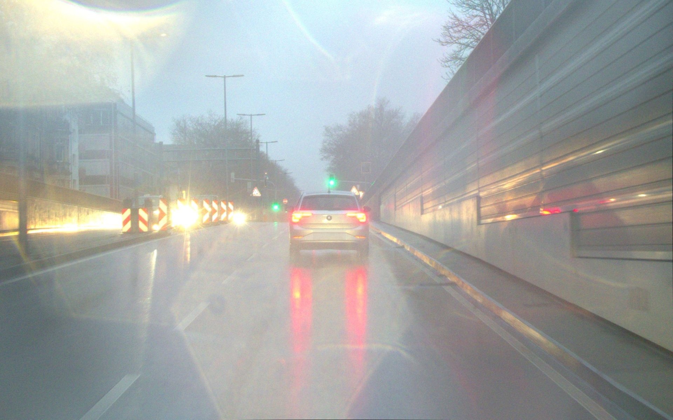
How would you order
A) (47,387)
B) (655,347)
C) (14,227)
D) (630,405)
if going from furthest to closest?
(14,227), (655,347), (47,387), (630,405)

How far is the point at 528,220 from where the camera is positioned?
16422 millimetres

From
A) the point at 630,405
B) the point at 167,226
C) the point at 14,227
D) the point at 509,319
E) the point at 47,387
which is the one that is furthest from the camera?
the point at 14,227

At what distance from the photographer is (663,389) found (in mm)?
8191

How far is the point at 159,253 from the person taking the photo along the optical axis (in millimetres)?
43631

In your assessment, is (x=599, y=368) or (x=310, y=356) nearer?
(x=599, y=368)

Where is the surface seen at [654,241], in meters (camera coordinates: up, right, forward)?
(-0.30, 2.72, 10.19)

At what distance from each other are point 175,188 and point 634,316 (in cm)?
2931

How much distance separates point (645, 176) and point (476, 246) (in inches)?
485

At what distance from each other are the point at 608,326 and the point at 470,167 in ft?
40.2

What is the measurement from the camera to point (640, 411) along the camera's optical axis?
7.90 metres

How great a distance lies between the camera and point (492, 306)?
14.8 metres

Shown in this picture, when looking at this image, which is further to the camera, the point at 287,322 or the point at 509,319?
the point at 287,322

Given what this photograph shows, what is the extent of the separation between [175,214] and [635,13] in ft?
96.7

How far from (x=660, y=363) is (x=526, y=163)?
298 inches

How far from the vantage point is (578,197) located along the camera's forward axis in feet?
43.5

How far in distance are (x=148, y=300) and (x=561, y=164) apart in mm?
24254

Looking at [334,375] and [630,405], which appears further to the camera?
[334,375]

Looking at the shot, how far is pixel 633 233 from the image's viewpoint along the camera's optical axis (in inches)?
425

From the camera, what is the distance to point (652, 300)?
9977 millimetres

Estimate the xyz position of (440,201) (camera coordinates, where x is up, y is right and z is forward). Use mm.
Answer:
(120, 2741, 31037)

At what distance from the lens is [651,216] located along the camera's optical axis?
1011cm

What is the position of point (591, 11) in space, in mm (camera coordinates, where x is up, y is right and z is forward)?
(1949, 2595, 12111)
